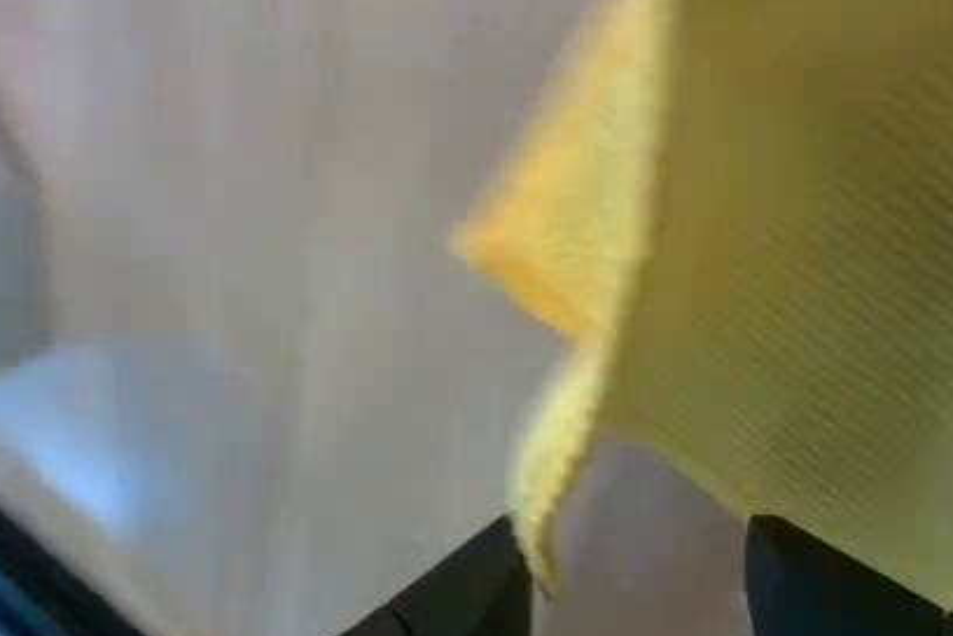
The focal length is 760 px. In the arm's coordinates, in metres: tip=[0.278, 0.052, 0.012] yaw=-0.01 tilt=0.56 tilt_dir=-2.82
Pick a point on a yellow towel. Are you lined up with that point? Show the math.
Yellow towel: pixel (909, 227)
Where the gripper would land: (712, 481)
Gap right in the image ≈ 0.023 m
Gap up in the image ≈ 0.045 m
Image right, in the arm's axes = (cos(yaw), sin(yaw)) = (cos(-0.01), sin(-0.01)) = (1.000, -0.010)
Image up, in the arm's axes = (-sin(yaw), cos(yaw)) = (0.010, 1.000)
Move = gap right × image right + gap up × image up = 0.023 × (1.000, -0.010) + 0.045 × (0.010, 1.000) = (0.023, 0.045) m
Goal = tip + move = (0.278, 0.052) + (0.023, 0.045) = (0.301, 0.097) m
Distance to move = √(0.023² + 0.045²) = 0.051 m
Lined up (within 0.02 m)? 0.051 ≥ 0.02, so no
